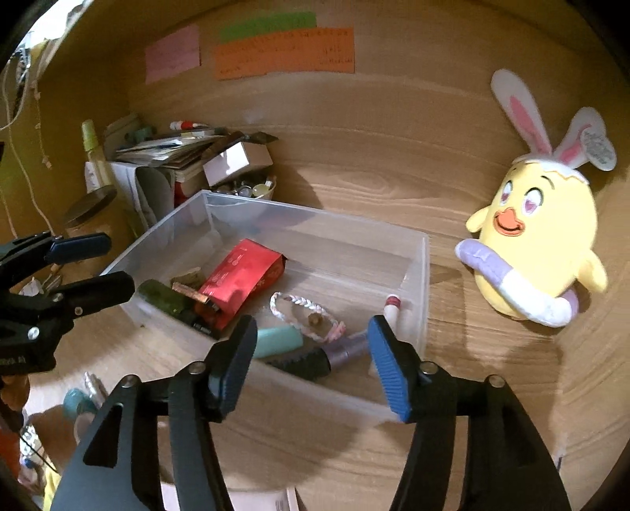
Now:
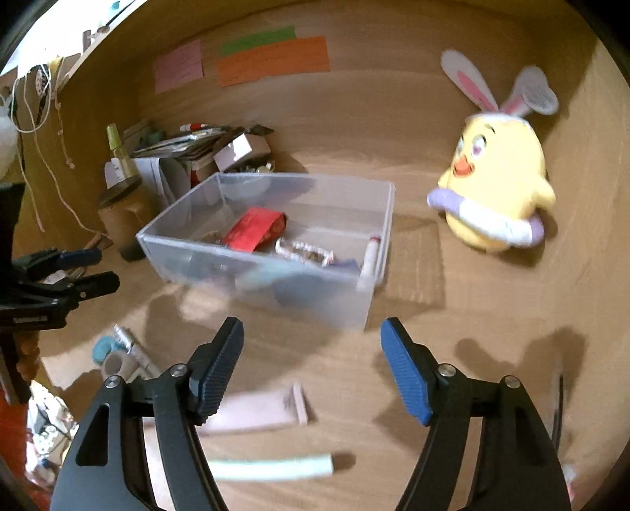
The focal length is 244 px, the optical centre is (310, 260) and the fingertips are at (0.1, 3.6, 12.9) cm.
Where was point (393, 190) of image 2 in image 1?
[426, 245]
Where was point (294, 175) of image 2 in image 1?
[298, 206]
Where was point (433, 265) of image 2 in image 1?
[456, 336]
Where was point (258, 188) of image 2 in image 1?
[254, 210]
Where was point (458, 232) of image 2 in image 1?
[488, 296]
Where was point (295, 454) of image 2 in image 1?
out of view
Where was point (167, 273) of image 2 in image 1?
[141, 316]
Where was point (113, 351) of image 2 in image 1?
[83, 411]
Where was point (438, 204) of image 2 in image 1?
[474, 264]
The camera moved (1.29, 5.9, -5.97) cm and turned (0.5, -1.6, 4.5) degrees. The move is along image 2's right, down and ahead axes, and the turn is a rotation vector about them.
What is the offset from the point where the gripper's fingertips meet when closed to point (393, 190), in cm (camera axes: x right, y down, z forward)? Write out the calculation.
Match in image 1: (426, 245)
Lens distortion: too large to triangulate
Depth by eye ≈ 24.7 cm
Right of the camera ≈ 9.1 cm
Down from the camera ≈ -7.7 cm
From the fingertips = (right, down, depth) - fingertips = (9.1, -7.7, 24.7) - (0.1, 3.6, 12.9) = (9.0, -11.3, 11.8) cm
Is that point where the fingertips would close? no
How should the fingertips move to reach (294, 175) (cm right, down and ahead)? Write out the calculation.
Match in image 1: (298, 206)
Lens distortion: too large to triangulate
Depth by eye ≈ 29.3 cm
Right of the camera ≈ -2.1 cm
Down from the camera ≈ -10.8 cm
From the fingertips = (right, down, depth) - fingertips = (-2.1, -10.8, 29.3) - (0.1, 3.6, 12.9) = (-2.2, -14.4, 16.4) cm
Is that point where the fingertips would close? no
